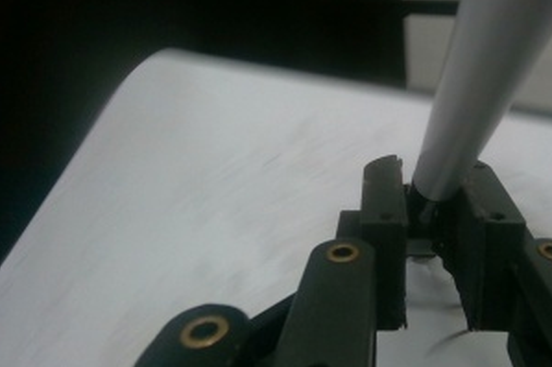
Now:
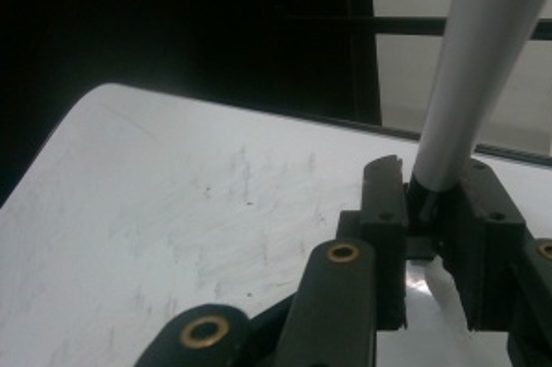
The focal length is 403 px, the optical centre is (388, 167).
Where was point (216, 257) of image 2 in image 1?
[282, 220]
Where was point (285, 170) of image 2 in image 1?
[352, 136]
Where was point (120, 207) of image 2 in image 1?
[181, 171]
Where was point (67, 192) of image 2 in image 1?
[127, 156]
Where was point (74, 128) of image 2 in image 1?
[131, 94]
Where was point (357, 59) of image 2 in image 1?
[386, 41]
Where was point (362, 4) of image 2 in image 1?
out of view
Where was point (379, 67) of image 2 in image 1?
[408, 49]
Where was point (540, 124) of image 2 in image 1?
out of view
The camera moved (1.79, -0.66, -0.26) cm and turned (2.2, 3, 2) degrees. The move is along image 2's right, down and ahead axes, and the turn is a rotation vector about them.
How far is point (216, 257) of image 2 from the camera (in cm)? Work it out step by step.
Match in image 1: (282, 220)
Lens distortion: small
Without the rotation = (282, 220) rotated by (-2.2, -3, -2) degrees = (261, 241)
Shift in x = 261 - 216 = 45 px
Pixels from centre = 261 - 388 = -127 px
Depth = (focal length × move right - pixels from centre × move ahead) / shift = (403 × 1.79 - (-127) × (-0.26)) / 45 = (721.37 - 33.02) / 45 = 688.35 / 45 = 15.3 cm
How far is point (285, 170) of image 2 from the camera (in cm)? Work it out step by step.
Match in image 1: (352, 136)
Lens distortion: small
Without the rotation = (352, 136) rotated by (-2.2, -3, -2) degrees = (330, 153)
Shift in x = 330 - 285 = 45 px
Pixels from centre = 330 - 388 = -58 px
Depth = (focal length × move right - pixels from centre × move ahead) / shift = (403 × 1.79 - (-58) × (-0.26)) / 45 = (721.37 - 15.08) / 45 = 706.29 / 45 = 15.7 cm
